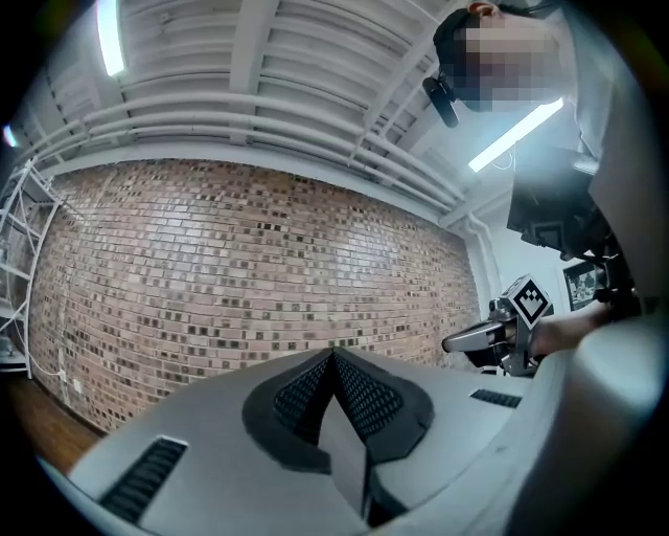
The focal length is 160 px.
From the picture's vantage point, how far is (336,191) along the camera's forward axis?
144.2 centimetres

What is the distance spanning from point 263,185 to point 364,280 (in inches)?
44.44

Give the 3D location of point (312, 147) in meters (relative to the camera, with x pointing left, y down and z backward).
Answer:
(0.191, -1.050, -1.187)

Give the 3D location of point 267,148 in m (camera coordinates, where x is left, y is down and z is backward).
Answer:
(0.677, -1.206, -1.315)

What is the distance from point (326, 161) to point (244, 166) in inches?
33.62

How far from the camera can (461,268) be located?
2.028m

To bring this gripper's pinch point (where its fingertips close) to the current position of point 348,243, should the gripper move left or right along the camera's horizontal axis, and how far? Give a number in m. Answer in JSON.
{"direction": "right", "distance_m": 0.115}

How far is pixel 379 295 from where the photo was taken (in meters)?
1.266

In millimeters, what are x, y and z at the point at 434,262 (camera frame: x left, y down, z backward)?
(-1225, -55, -1741)

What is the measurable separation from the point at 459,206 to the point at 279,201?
2.334 meters

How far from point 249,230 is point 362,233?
925 millimetres

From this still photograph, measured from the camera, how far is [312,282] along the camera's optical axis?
1.077 metres

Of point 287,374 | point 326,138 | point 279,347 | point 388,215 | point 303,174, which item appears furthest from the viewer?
point 388,215

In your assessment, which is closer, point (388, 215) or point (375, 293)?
point (375, 293)

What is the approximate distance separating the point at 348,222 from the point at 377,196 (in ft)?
2.051

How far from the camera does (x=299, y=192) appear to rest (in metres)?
1.270

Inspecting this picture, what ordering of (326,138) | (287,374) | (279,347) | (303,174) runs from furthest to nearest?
(303,174), (326,138), (279,347), (287,374)

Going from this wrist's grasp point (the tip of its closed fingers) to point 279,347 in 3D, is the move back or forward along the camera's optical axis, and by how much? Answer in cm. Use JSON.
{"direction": "forward", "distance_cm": 76.0}

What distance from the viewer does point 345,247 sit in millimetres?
1275

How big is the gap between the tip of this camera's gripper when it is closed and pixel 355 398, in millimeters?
42

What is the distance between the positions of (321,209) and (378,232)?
59.7cm

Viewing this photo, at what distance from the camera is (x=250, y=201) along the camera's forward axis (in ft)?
3.517

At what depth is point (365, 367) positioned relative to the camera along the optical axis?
2.99 inches

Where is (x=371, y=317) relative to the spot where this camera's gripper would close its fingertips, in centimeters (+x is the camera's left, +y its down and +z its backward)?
(-28.4, 34.1, -106.5)

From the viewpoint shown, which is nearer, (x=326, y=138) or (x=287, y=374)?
(x=287, y=374)

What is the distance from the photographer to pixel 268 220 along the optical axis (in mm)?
1084

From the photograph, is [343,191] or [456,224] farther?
[456,224]
